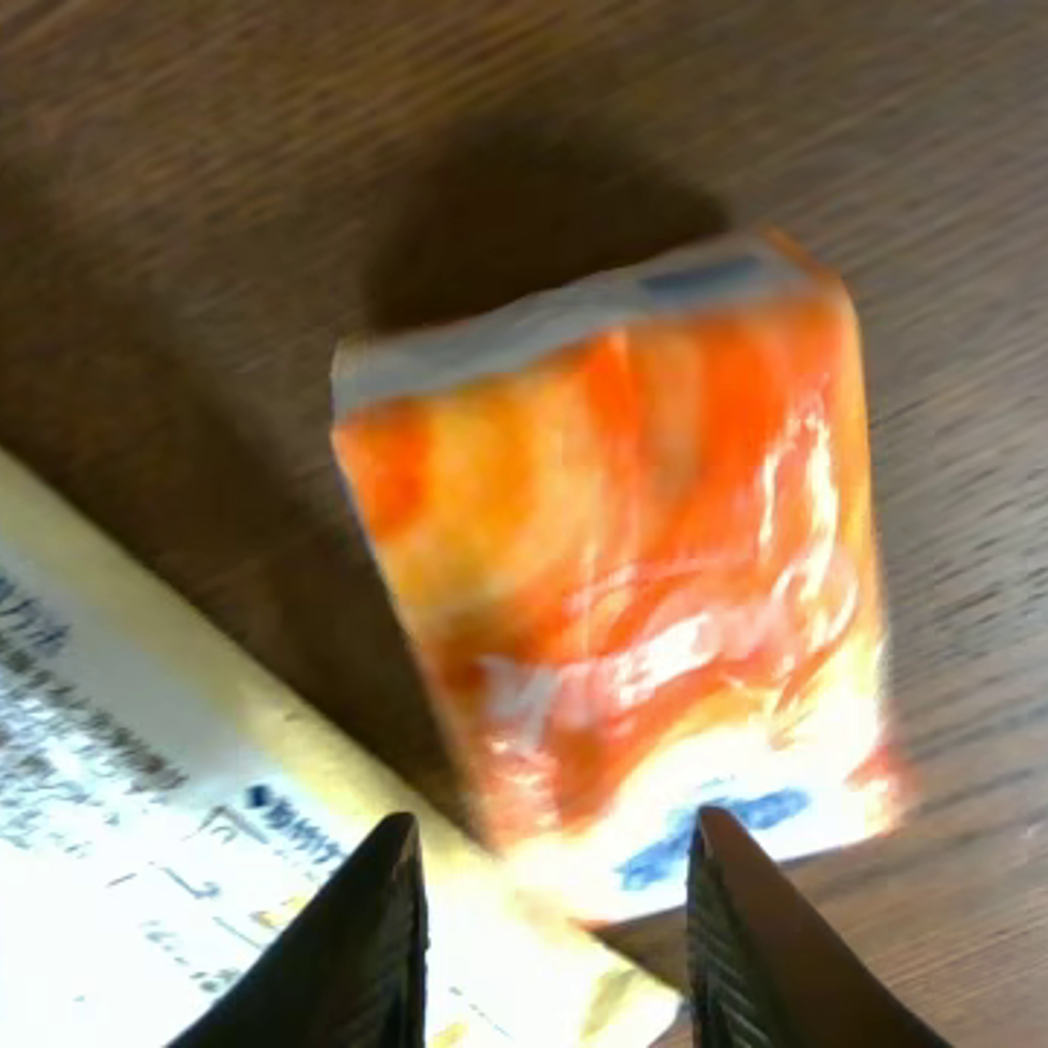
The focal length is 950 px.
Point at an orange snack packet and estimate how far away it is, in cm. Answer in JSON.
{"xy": [604, 452], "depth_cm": 8.8}
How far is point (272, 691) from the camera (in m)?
0.118
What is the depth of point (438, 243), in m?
0.108
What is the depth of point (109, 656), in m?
0.101
